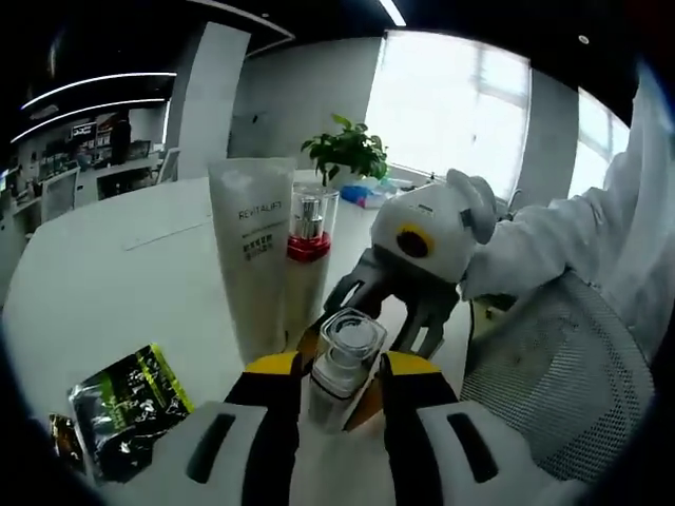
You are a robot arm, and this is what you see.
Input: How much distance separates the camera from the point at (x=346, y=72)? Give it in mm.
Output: 2105 millimeters
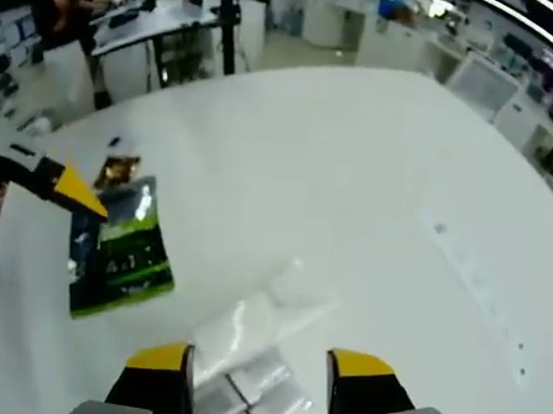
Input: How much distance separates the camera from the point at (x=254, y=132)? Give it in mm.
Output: 375 millimeters
